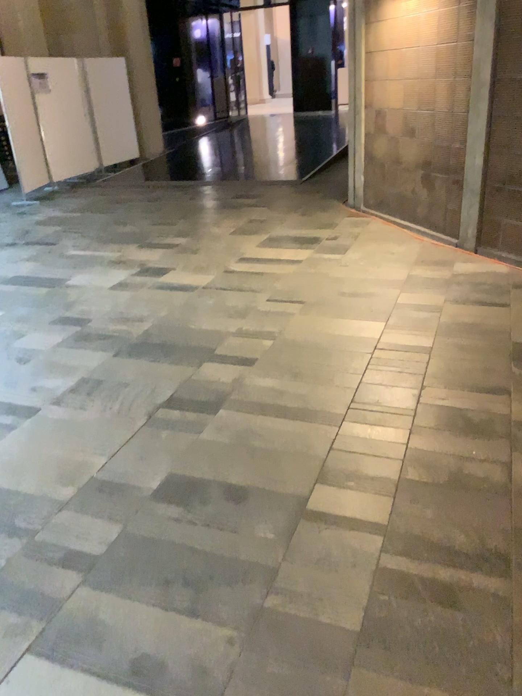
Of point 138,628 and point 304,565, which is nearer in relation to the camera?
point 138,628

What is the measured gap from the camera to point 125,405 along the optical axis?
2926mm

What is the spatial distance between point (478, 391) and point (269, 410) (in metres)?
1.02

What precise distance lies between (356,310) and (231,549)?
2.19 meters

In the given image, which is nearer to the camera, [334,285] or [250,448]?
[250,448]

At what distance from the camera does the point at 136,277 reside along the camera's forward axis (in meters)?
4.78

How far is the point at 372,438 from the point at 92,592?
1288 millimetres

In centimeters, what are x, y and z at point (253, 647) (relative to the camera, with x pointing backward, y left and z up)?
(-164, 2, -87)

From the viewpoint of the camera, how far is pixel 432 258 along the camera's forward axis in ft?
15.5

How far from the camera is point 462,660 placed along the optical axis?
1.55 metres

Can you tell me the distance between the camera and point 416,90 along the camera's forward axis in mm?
4922

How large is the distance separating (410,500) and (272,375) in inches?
45.3

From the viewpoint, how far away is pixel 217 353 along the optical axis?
11.1 feet

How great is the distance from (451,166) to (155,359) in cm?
303

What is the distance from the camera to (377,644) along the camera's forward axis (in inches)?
63.7

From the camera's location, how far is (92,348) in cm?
357

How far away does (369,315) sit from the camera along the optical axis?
12.2ft

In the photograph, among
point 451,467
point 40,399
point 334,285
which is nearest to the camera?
point 451,467

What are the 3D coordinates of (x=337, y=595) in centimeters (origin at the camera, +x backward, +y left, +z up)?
(-177, -24, -78)

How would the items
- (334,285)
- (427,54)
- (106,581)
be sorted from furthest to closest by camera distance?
(427,54)
(334,285)
(106,581)

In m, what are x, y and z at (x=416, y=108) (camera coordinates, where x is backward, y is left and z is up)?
(-4.98, -1.35, 2.00)

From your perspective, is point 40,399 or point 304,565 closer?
point 304,565

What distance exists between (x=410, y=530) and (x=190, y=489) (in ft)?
2.79
